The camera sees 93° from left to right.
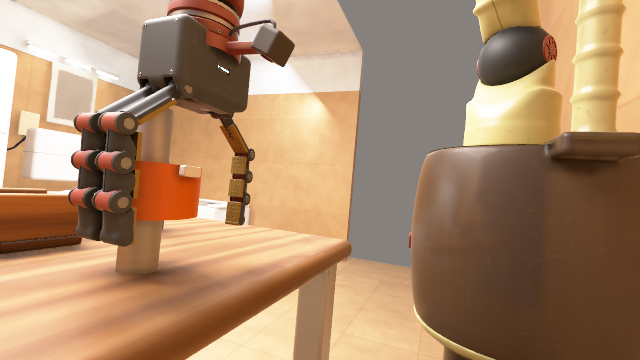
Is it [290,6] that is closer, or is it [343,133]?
[290,6]

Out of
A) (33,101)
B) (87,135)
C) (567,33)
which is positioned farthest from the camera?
(33,101)

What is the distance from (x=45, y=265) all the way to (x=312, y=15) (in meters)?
3.432

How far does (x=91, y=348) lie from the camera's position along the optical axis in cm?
16.1

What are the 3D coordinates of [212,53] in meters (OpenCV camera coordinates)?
(-0.092, -0.109, 0.260)

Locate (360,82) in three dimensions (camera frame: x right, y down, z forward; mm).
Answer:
(520, -1252, 3895)

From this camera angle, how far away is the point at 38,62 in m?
3.713

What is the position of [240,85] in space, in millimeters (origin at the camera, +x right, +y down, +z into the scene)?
(-78, -93, 299)

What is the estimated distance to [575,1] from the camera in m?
1.224

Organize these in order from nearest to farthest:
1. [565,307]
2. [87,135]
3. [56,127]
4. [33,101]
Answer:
[87,135], [565,307], [33,101], [56,127]

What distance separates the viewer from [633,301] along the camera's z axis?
0.384m

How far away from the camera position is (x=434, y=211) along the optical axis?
1.703 feet

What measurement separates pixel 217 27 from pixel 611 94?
45.8 centimetres

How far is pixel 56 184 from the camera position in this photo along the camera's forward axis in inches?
156.62

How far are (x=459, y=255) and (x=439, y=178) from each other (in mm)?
131

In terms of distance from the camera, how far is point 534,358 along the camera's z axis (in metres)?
0.415

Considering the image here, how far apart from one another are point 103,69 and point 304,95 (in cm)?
291.1

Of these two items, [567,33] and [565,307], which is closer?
[565,307]

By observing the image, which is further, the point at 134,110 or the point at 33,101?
the point at 33,101

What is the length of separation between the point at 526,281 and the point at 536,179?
0.141 metres

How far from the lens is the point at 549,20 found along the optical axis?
153.7 centimetres

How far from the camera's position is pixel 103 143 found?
21.2 cm

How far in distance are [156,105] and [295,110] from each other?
4084mm
